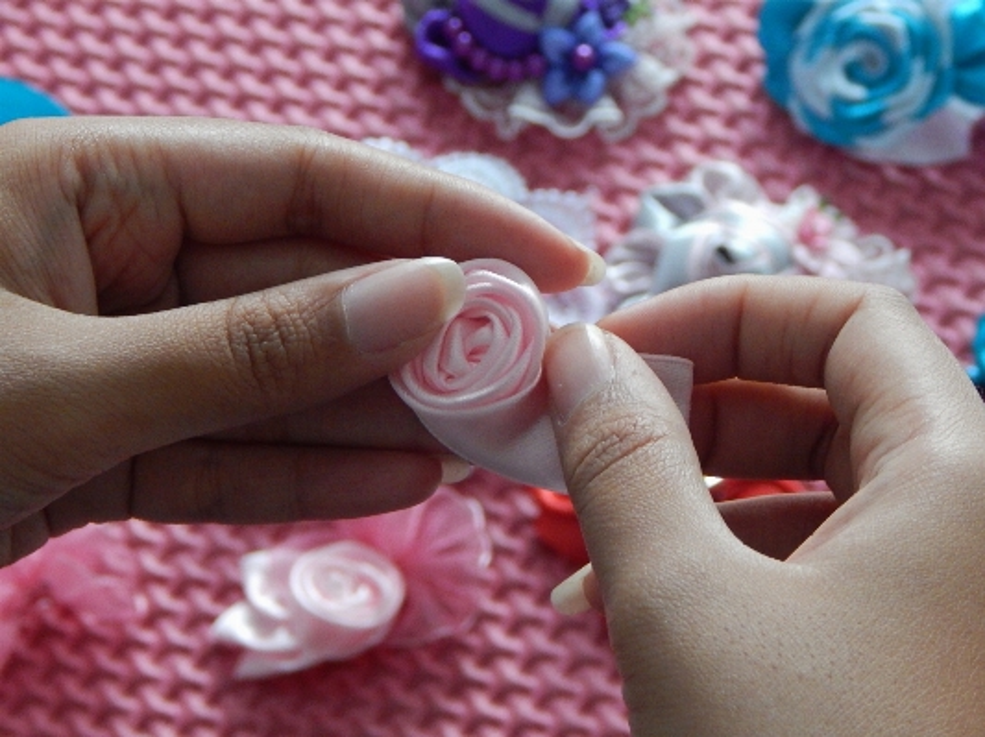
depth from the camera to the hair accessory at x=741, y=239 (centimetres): 37.8
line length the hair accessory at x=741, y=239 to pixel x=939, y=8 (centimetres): 8.2
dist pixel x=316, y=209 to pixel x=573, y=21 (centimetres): 11.9
